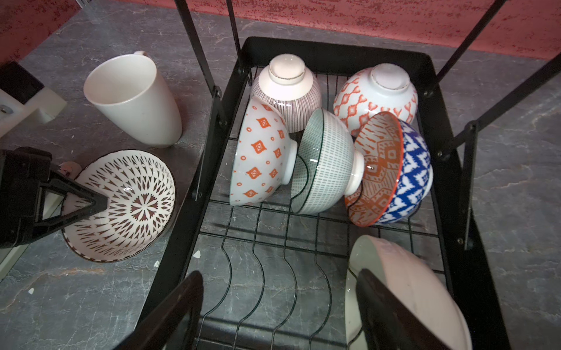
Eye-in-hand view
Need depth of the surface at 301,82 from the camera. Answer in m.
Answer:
It's about 0.262 metres away.
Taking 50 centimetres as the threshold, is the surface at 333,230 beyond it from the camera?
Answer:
no
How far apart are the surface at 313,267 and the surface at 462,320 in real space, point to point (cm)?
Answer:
It's about 13.4 centimetres.
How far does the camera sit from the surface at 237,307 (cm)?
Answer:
The depth is 22.0 centimetres.
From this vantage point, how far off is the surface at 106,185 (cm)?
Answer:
Its depth is about 24.0 centimetres.
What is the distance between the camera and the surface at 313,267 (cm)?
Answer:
About 23.6 centimetres from the camera.
